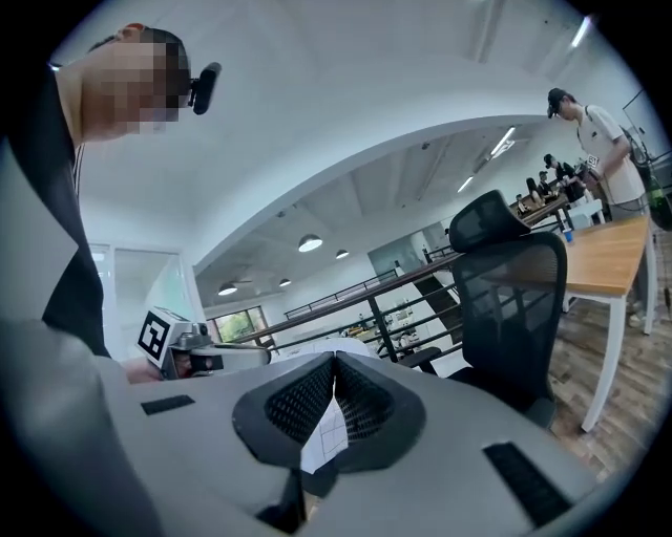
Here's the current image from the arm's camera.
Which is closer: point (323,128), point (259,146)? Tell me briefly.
Point (323,128) is the nearer one.

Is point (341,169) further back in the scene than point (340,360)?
yes

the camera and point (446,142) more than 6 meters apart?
no

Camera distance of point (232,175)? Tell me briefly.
Roughly 1.68 meters from the viewpoint.

